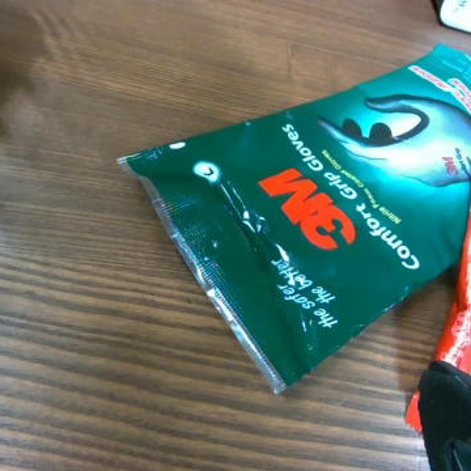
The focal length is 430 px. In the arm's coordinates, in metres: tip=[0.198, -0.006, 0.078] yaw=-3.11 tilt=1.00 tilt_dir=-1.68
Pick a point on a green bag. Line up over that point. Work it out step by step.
Green bag: at (312, 209)
Going straight down, the gripper lands at: (152, 430)
Offset right in the picture: about 0.074 m
Offset up in the picture: about 0.109 m
Picture right, in the arm's axes = (cos(yaw), sin(yaw)) = (cos(-3.11), sin(-3.11)) = (-1.000, -0.032)
Picture up, in the arm's axes = (-sin(yaw), cos(yaw)) = (0.032, -1.000)
Move = offset right * picture right + offset up * picture up = 0.074 * (-1.000, -0.032) + 0.109 * (0.032, -1.000) = (-0.071, -0.111) m
Goal = tip + move = (0.198, -0.006) + (-0.071, -0.111) = (0.127, -0.117) m
Distance to move = sqrt((-0.071)^2 + (-0.111)^2) = 0.132 m
Lined up to begin with (within 0.02 m)? 0.132 >= 0.02, so no
